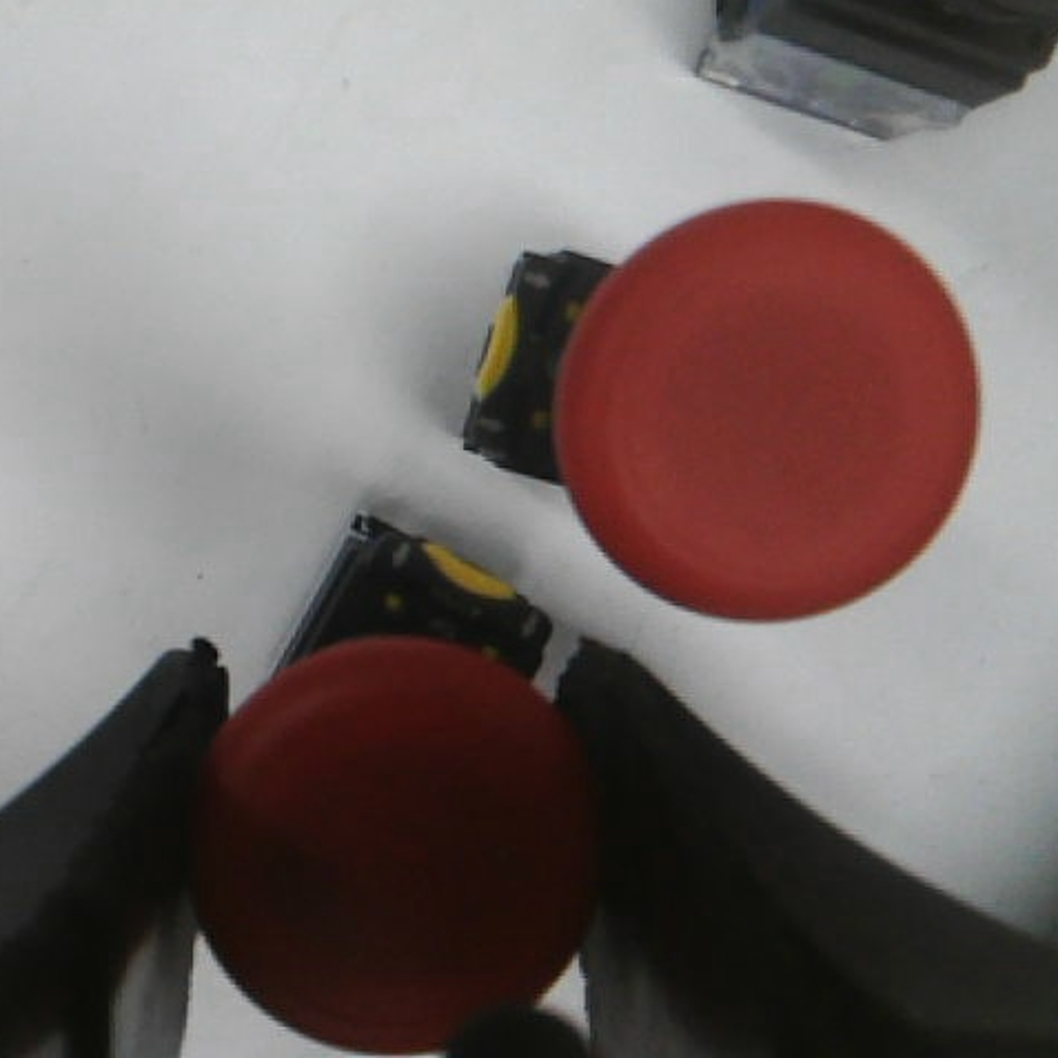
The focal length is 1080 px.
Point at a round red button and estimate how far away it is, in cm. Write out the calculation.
Pixel: (770, 382)
Endpoints: (555, 410), (977, 410)
Span in the image = 977 - 555 = 422 px
Actual span ≈ 3.8 cm
Depth = focal length * actual span / span in the image = 1080 * 3.8 / 422 = 9.7 cm
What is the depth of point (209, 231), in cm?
16.6
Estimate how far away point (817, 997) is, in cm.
6.6
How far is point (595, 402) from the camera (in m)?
0.096
